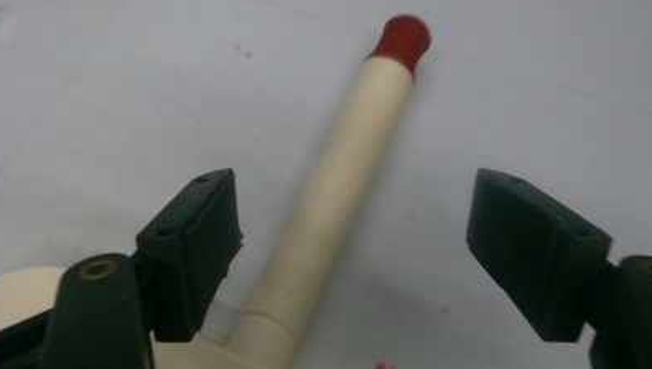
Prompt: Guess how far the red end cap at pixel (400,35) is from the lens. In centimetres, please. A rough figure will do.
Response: Roughly 16 centimetres

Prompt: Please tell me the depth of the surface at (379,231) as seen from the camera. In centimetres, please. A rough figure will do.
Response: Roughly 14 centimetres

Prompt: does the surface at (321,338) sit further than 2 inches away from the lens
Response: Yes

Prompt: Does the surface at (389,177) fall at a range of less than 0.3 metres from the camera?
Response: Yes

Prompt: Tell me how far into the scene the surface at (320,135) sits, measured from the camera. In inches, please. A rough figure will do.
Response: Roughly 6 inches

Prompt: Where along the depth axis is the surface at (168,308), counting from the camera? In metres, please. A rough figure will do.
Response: Roughly 0.07 metres

